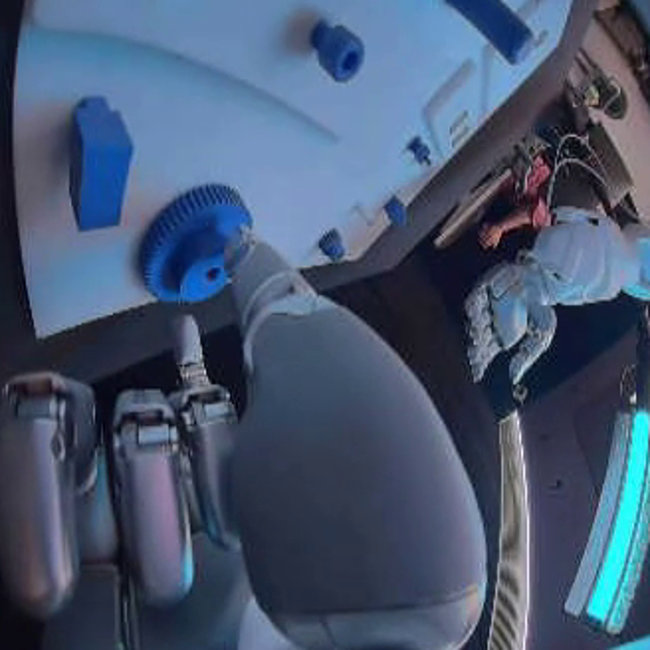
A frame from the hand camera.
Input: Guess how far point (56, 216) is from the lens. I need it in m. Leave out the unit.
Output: 0.058
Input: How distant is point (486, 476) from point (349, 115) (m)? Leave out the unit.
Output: 1.868
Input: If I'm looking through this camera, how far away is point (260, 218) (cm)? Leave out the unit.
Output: 16.0
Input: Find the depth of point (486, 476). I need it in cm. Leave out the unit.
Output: 145.1
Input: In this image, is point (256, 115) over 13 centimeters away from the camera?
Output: No.
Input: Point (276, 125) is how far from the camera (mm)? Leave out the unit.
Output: 108
